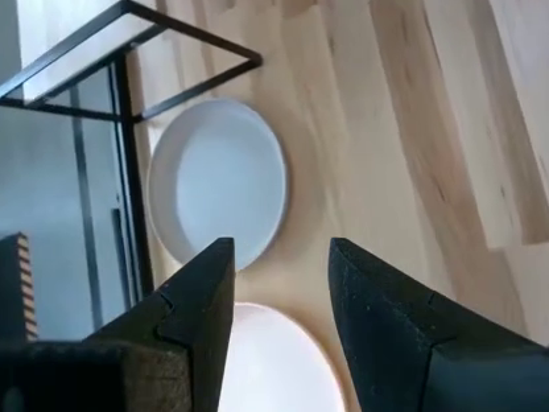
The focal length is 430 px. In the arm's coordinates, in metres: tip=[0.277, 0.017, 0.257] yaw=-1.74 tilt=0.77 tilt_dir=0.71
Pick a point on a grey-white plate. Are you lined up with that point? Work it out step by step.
Grey-white plate: at (218, 186)
Spot straight below the gripper: (475, 240)
Offset right in the image ≈ -0.247 m
Offset up in the image ≈ 0.057 m
Image right, in the arm's axes = (cos(yaw), sin(yaw)) = (cos(-1.74), sin(-1.74)) = (-0.168, -0.986)
Image up, in the arm's axes = (-sin(yaw), cos(yaw)) = (0.986, -0.168)
Move = offset right · image right + offset up · image up = -0.247 · (-0.168, -0.986) + 0.057 · (0.986, -0.168) = (0.098, 0.234) m
Goal = tip + move = (0.277, 0.017) + (0.098, 0.234) = (0.375, 0.251) m
Distance to move = √(0.098² + 0.234²) = 0.254 m
Lined up (within 0.02 m)? 0.254 ≥ 0.02, so no
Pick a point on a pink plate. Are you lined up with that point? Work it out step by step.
Pink plate: at (272, 365)
Spot straight below the gripper: (475, 240)
Offset right in the image ≈ -0.186 m
Offset up in the image ≈ -0.122 m
Image right, in the arm's axes = (cos(yaw), sin(yaw)) = (cos(-1.74), sin(-1.74)) = (-0.168, -0.986)
Image up, in the arm's axes = (-sin(yaw), cos(yaw)) = (0.986, -0.168)
Move = offset right · image right + offset up · image up = -0.186 · (-0.168, -0.986) + (-0.122) · (0.986, -0.168) = (-0.089, 0.204) m
Goal = tip + move = (0.277, 0.017) + (-0.089, 0.204) = (0.188, 0.221) m
Distance to move = √((-0.089)² + 0.204²) = 0.223 m
Lined up (within 0.02 m)? 0.223 ≥ 0.02, so no
